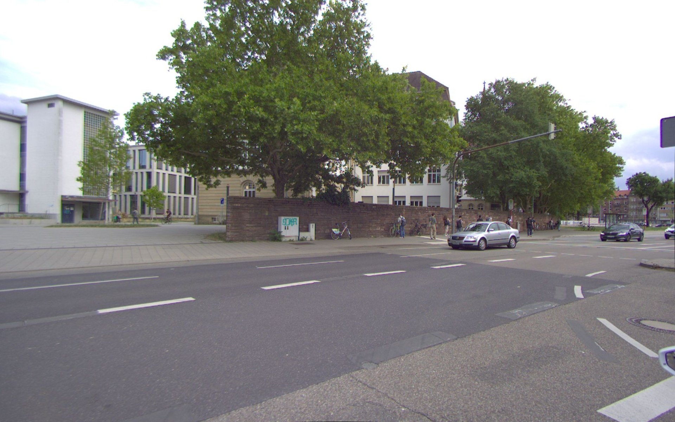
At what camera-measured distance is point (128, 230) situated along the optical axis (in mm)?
19475

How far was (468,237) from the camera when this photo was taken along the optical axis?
17555mm

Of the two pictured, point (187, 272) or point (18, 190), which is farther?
point (18, 190)

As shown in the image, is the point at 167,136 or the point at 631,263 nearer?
the point at 631,263

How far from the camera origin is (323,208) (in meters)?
21.8

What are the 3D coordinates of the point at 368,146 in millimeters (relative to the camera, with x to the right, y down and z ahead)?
(1327, -3011, 16286)

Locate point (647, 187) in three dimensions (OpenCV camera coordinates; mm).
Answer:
(60960, -4859, 68772)

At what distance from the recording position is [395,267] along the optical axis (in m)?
9.66

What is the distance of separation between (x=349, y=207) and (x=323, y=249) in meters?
8.76

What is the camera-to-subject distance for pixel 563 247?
16180 millimetres

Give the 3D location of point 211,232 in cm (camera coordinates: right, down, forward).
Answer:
(-744, 105, 1995)

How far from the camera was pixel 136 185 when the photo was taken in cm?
6121

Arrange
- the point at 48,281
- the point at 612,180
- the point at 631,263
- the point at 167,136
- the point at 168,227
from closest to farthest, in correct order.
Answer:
the point at 48,281 → the point at 631,263 → the point at 167,136 → the point at 168,227 → the point at 612,180

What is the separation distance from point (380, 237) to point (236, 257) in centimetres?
1132

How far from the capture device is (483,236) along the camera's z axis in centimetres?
1752

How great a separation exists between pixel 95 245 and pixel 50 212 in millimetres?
30962

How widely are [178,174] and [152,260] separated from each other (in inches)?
2385

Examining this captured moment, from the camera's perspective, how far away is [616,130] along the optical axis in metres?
40.6

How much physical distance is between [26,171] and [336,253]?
4256 cm

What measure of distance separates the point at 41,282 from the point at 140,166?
6168 cm

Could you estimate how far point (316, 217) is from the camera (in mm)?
21468

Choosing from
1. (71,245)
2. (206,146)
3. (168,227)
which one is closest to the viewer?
(71,245)
